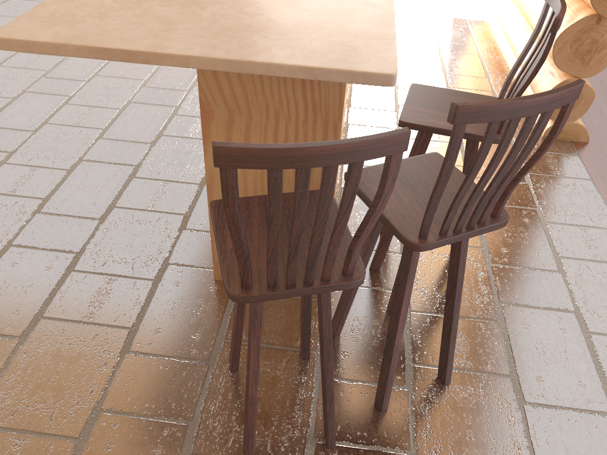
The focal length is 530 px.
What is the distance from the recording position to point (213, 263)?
2489 millimetres

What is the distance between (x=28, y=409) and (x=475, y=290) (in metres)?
2.01

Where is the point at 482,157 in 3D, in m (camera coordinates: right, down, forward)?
(0.45, -0.17, 1.32)

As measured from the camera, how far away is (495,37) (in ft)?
17.7

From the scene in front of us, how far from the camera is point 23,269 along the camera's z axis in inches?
100

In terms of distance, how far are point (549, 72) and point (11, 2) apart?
530 cm

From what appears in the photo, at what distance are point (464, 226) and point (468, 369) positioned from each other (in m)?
0.90

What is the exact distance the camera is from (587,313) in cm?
250

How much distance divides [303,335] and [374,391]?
0.37 metres

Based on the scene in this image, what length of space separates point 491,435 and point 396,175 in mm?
1341

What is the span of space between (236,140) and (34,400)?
1.26 m

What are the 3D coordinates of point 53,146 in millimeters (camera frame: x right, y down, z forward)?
(-1621, -525, 3410)

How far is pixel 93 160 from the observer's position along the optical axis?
3.31 meters

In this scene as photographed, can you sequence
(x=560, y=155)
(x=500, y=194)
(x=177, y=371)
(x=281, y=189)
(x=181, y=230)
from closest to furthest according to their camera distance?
1. (x=281, y=189)
2. (x=500, y=194)
3. (x=177, y=371)
4. (x=181, y=230)
5. (x=560, y=155)

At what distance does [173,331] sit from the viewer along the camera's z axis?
230 centimetres

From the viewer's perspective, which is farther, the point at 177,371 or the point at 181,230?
the point at 181,230

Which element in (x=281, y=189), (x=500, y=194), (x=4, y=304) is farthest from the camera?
(x=4, y=304)

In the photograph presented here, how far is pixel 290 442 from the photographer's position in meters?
1.94

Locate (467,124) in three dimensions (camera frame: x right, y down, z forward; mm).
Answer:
(658, -412, 2103)

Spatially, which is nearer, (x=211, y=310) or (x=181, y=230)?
(x=211, y=310)

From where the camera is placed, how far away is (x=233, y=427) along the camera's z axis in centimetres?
197

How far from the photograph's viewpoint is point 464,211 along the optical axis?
150 cm

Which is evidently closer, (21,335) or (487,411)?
(487,411)
